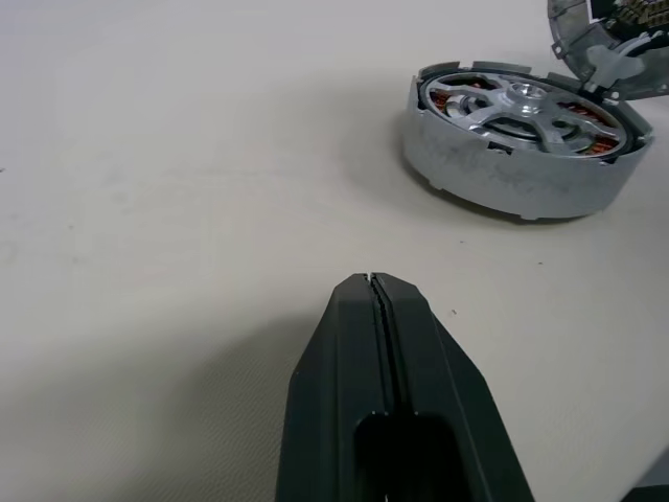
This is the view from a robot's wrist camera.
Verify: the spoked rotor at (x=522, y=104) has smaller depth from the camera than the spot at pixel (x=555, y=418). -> No
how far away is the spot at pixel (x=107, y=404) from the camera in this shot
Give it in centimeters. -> 9 cm
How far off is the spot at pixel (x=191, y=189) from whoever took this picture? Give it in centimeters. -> 15 cm
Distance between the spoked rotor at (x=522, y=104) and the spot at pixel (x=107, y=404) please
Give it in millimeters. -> 175 mm
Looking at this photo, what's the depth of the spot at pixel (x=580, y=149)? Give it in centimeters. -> 15 cm
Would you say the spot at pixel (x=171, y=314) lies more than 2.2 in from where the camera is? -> Yes
